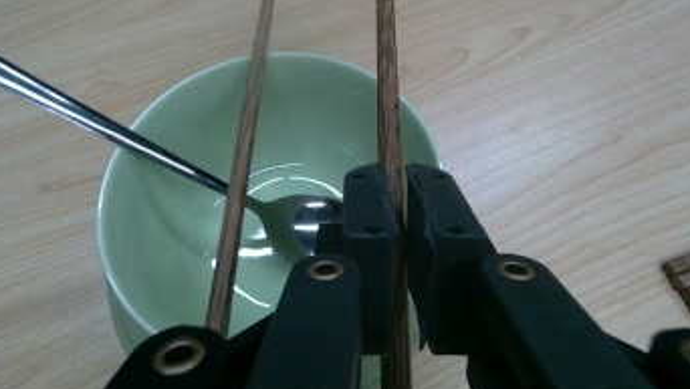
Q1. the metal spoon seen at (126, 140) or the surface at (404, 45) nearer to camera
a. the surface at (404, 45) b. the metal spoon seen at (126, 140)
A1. b.

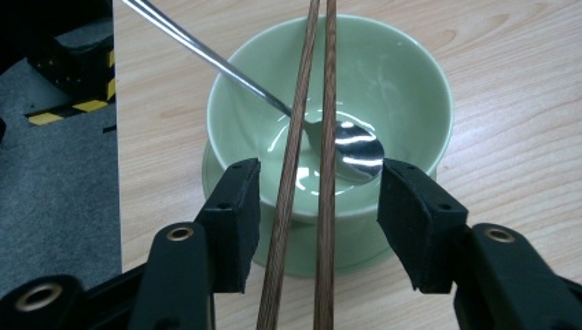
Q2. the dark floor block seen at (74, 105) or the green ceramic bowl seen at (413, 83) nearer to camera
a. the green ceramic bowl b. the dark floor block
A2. a.

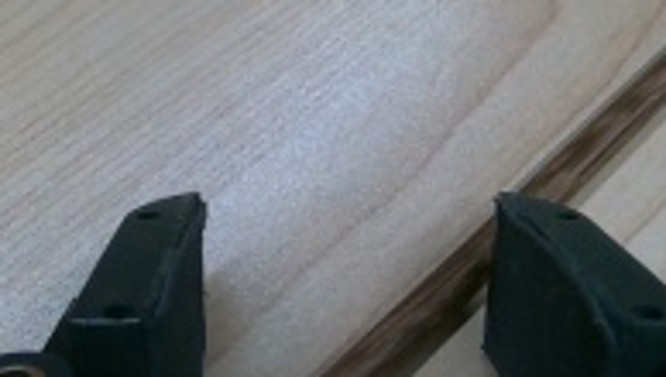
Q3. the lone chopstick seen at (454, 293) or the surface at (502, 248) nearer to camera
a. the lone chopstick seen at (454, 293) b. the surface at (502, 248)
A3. b.

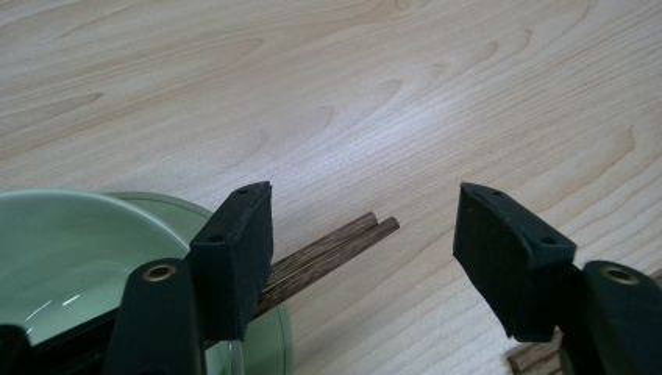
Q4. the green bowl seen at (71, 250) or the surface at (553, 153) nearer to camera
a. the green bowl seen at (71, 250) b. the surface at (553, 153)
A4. a.

